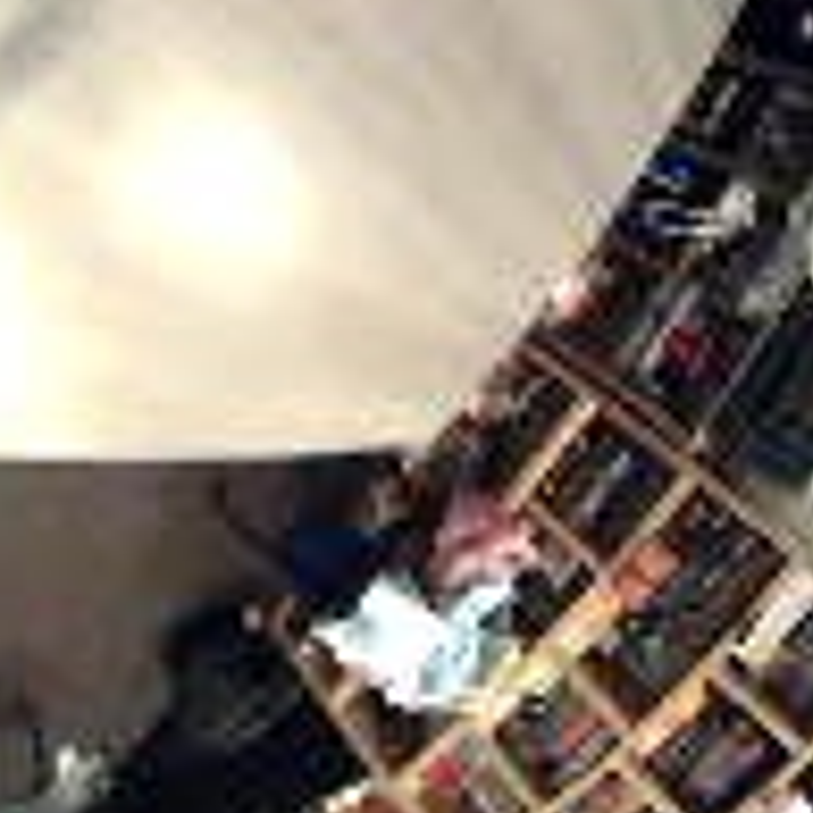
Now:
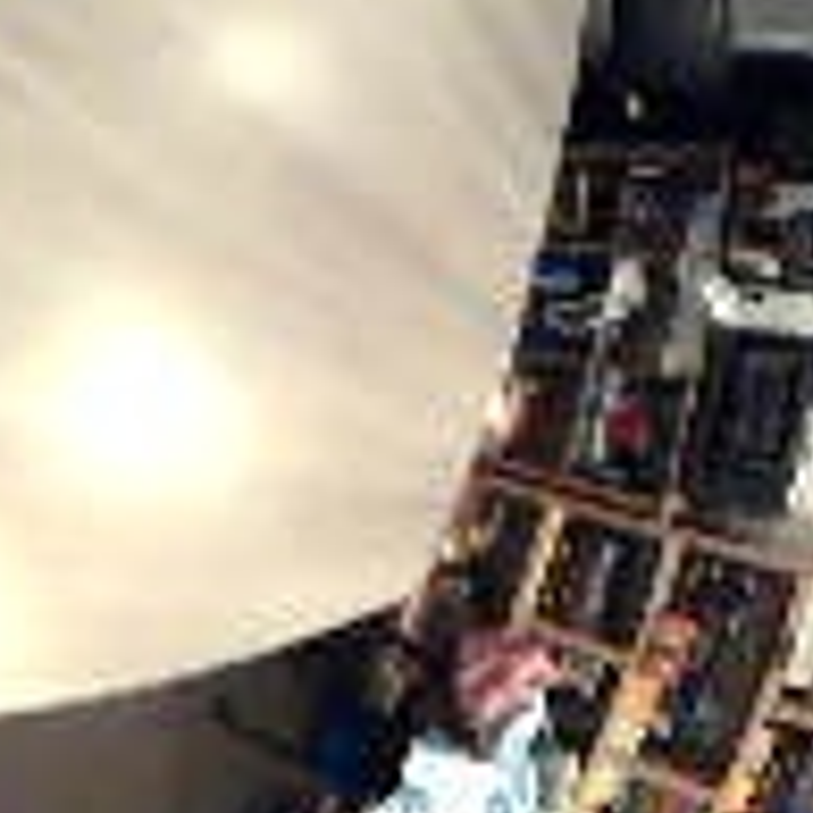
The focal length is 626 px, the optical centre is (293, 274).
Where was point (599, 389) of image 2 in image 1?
[672, 301]
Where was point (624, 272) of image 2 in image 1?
[739, 193]
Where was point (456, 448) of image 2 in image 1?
[513, 312]
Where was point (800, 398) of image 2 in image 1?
out of view
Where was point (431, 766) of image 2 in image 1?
[388, 604]
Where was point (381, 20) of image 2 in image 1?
out of view
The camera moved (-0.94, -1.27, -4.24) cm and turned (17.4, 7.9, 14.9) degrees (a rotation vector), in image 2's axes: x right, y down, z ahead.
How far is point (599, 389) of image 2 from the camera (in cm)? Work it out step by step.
Same point in image 1: (672, 301)
Lens distortion: too large to triangulate
Depth by eye ≈ 183.5 cm
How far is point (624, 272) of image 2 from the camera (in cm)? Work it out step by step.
Same point in image 1: (739, 193)
Lens distortion: too large to triangulate
Depth by eye ≈ 185.9 cm
